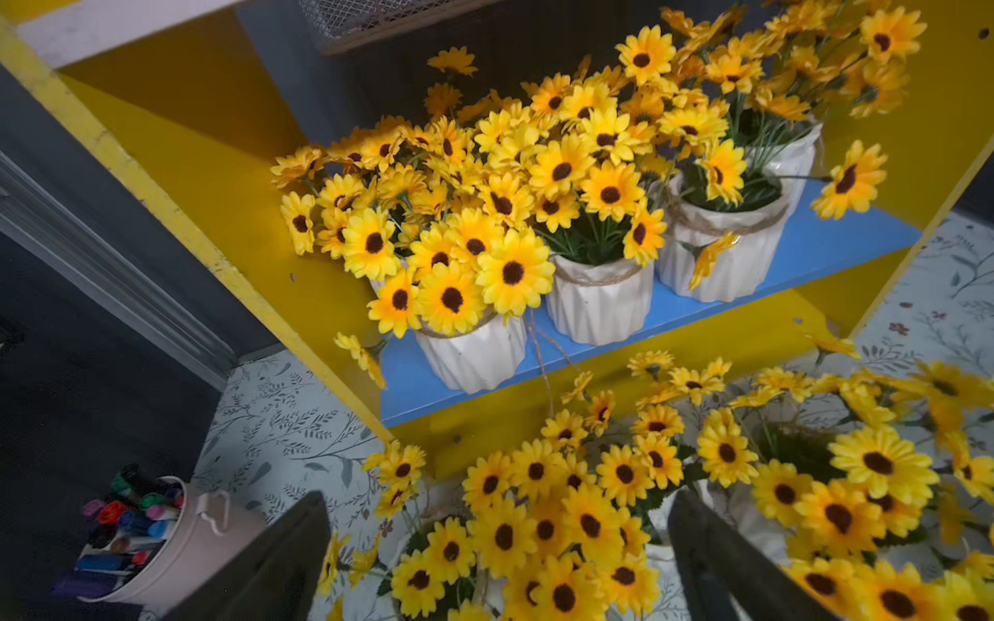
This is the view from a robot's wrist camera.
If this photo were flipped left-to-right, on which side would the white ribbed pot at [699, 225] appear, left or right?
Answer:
left
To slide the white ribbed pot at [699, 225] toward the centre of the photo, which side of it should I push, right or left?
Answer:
right
